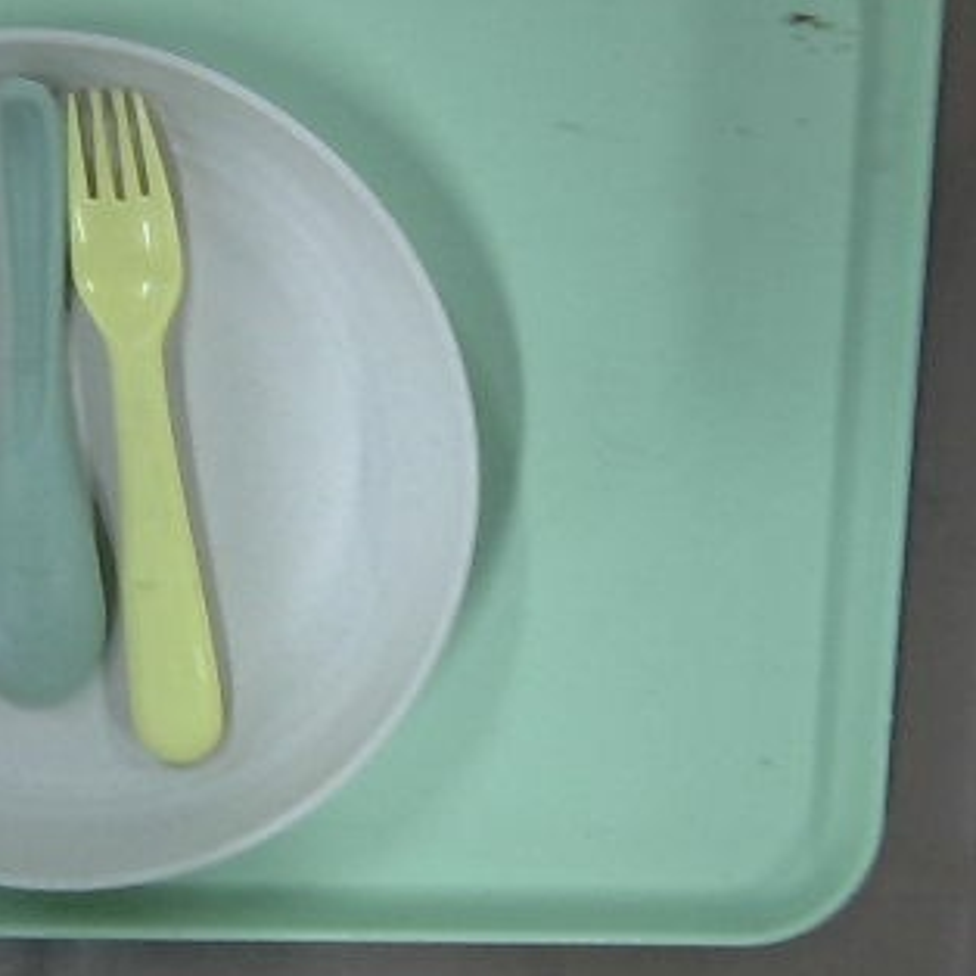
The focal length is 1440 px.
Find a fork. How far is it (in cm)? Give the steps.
Location: (125, 244)
Edge pixels: (112, 91), (173, 763)
Size in the image = √((173 - 112)² + (763 - 91)²) = 675 px
Real size ≈ 16.2 cm
Distance = focal length · real size / size in the image = 1440 · 16.2 / 675 = 34.6 cm
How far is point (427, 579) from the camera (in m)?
0.354
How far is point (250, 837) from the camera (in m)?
0.349
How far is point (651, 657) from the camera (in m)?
0.368
